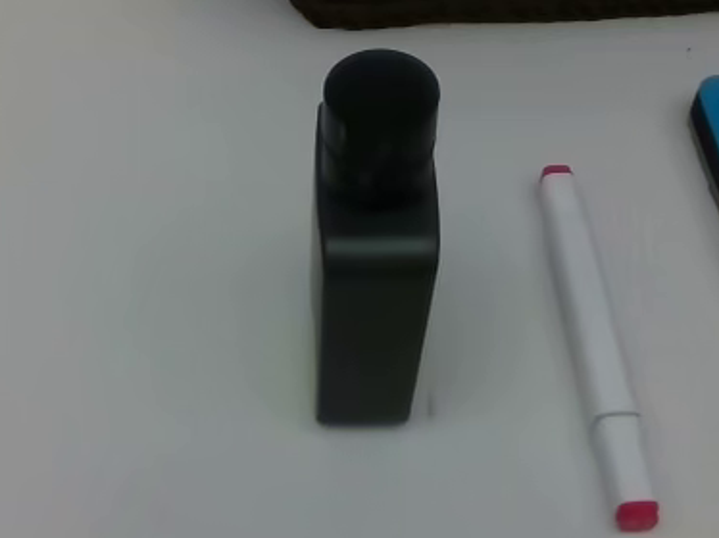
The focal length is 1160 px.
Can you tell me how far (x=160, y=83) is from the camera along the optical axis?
509mm

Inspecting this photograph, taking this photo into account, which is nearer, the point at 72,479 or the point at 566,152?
the point at 72,479

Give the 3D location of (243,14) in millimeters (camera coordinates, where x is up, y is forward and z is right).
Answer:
(117, 538, -54)

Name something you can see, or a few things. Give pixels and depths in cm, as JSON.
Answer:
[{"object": "marker", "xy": [596, 341], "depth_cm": 42.5}, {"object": "pump bottle", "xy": [375, 271], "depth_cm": 33.4}]

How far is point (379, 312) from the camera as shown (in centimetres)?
34.9

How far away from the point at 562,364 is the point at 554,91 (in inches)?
5.61

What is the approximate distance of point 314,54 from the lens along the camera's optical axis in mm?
525

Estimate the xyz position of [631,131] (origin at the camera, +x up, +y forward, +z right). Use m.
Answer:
(0.059, 0.507, 0.116)

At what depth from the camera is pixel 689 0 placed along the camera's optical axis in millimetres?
537

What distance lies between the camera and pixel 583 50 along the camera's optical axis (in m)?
0.536

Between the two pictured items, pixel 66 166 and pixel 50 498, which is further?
pixel 66 166

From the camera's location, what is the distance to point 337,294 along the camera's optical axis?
34.2 centimetres

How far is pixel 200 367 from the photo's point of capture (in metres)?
0.423

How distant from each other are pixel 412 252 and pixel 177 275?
0.469 feet

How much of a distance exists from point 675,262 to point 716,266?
0.051 ft

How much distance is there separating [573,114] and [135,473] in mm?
246

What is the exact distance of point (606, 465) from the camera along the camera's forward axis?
1.315ft

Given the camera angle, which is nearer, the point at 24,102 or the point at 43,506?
the point at 43,506
